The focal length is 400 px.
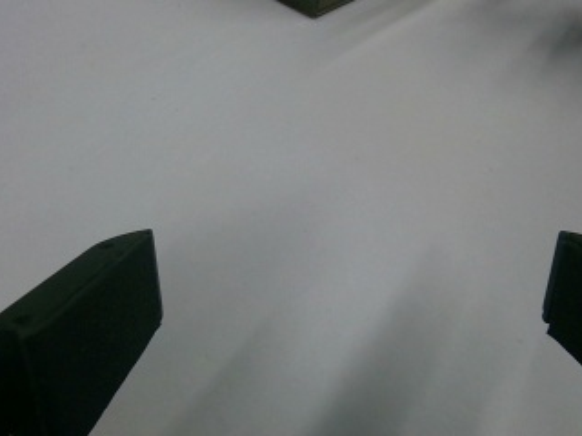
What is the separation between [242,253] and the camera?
154mm

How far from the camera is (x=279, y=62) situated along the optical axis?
0.764 ft

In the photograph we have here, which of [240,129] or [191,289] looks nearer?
[191,289]

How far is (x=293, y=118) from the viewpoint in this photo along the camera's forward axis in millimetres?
204

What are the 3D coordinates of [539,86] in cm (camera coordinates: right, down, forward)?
(16.5, -8.8, 25.1)

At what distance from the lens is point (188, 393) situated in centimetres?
12.3

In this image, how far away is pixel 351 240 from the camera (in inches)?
6.39

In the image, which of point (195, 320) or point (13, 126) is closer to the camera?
point (195, 320)

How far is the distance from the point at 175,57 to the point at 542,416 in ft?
0.784

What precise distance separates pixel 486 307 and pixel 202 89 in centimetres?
17.2

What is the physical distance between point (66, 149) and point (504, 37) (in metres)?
0.302

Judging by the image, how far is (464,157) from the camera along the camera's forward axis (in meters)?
0.201

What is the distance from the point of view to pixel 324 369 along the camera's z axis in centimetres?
13.1

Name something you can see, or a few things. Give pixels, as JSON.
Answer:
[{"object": "box", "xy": [313, 6]}]

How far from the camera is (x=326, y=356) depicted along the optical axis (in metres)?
0.133

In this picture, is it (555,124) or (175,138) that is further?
(555,124)

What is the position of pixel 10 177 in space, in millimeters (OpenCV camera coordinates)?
(-113, -17, 166)

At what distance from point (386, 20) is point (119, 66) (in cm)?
18.3
